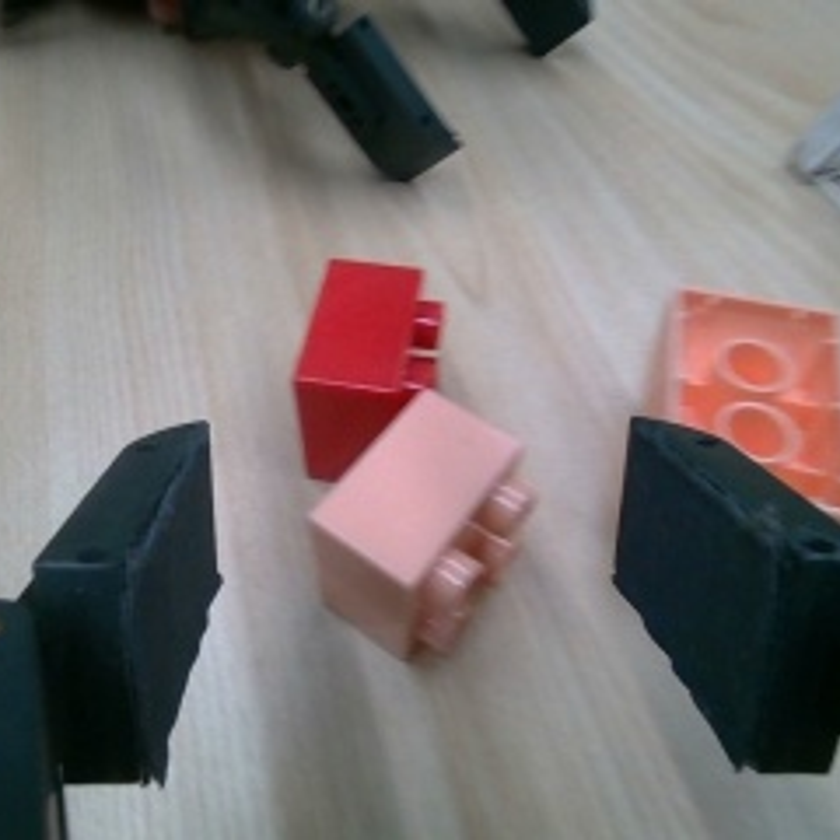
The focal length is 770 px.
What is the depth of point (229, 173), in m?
0.217
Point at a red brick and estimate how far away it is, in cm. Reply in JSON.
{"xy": [365, 358], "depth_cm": 13.4}
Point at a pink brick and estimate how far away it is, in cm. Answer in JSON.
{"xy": [421, 519], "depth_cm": 11.6}
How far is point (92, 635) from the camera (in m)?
0.067
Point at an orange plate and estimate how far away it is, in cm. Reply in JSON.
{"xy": [768, 400], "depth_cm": 13.8}
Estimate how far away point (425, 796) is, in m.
0.122
